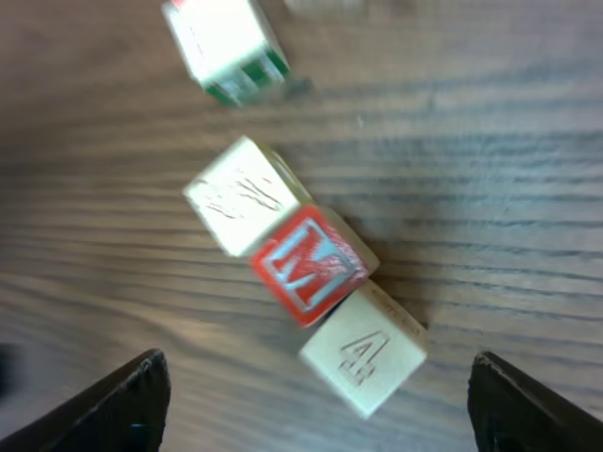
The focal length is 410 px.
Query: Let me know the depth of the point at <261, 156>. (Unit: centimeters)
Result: 13.8 centimeters
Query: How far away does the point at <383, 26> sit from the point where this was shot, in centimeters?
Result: 15.5 centimeters
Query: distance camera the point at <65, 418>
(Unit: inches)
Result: 2.5 inches
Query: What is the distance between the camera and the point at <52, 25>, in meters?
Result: 0.201 meters
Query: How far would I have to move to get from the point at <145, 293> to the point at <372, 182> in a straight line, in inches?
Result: 4.4 inches
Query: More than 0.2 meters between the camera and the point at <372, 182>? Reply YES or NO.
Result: NO
